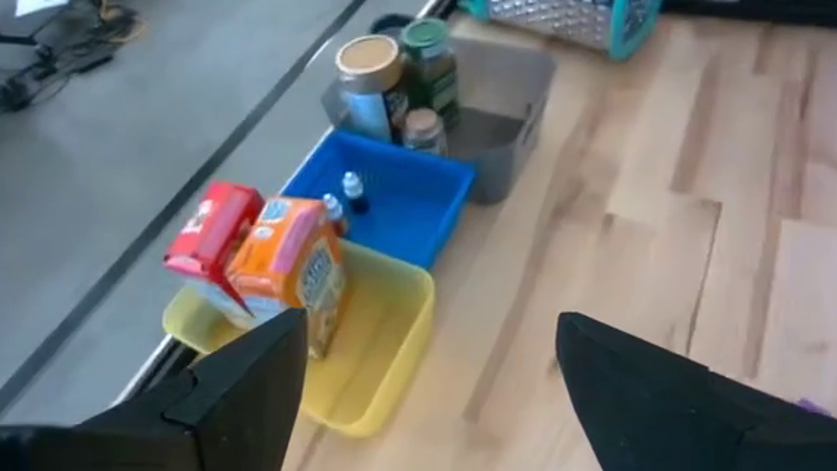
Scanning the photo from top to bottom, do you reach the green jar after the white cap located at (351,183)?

no

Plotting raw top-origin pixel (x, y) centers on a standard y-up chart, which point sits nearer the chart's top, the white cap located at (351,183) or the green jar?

the white cap

